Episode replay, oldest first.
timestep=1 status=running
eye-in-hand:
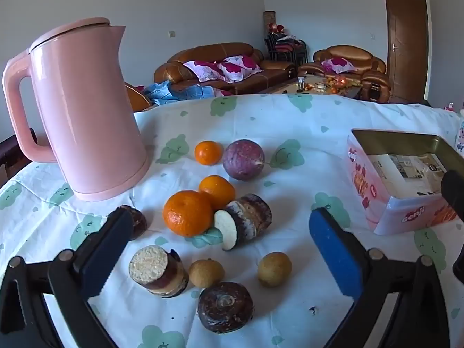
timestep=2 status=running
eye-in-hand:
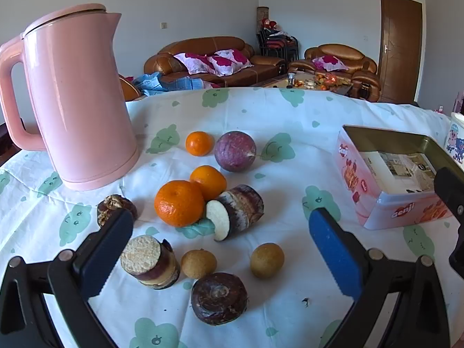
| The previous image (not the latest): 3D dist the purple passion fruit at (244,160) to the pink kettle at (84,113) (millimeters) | 201 |
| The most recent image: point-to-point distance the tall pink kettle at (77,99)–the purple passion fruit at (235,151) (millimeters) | 200 |
